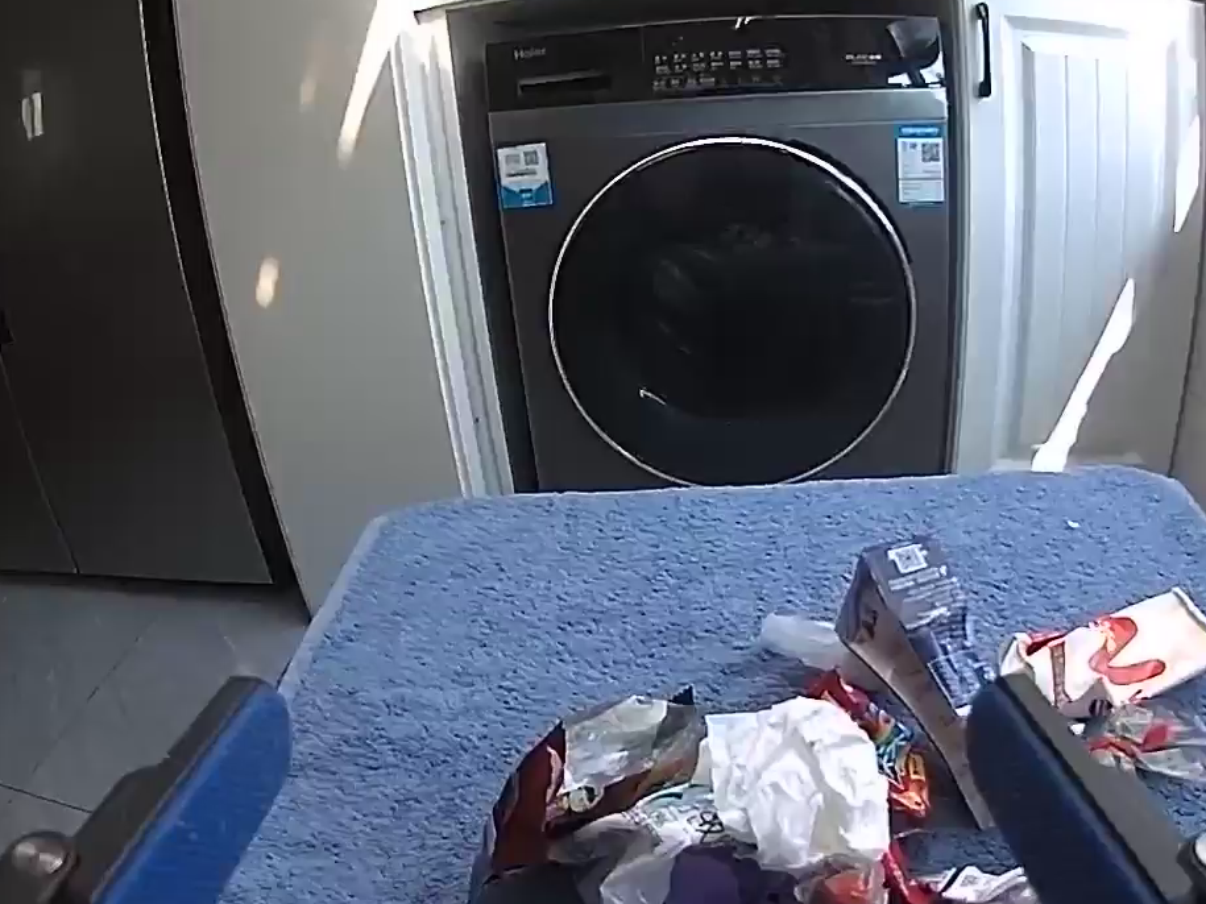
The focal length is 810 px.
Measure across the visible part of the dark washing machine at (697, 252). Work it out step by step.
True size ≈ 59.2 cm
Edges: (505, 265), (953, 237)
Size in pixels = sqrt((953 - 505)^2 + (265 - 237)^2) = 449 px
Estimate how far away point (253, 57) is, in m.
0.87
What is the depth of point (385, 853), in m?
0.31
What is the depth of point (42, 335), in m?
1.14
